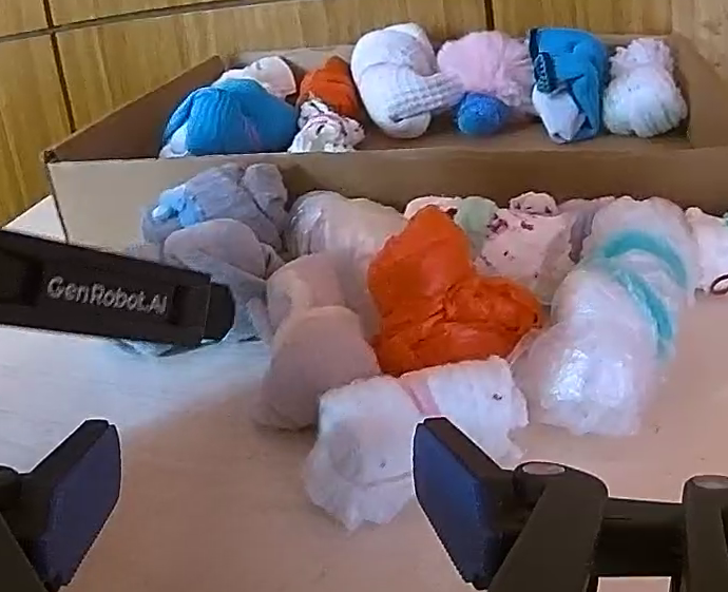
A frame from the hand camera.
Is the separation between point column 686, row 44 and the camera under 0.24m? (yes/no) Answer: No
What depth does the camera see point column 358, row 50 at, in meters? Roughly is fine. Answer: 0.41m
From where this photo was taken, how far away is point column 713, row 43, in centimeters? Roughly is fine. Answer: 41cm
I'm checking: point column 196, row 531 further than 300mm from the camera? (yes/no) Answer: No
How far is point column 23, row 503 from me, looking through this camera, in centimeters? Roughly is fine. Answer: 8cm
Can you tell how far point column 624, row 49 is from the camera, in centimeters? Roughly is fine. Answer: 40cm
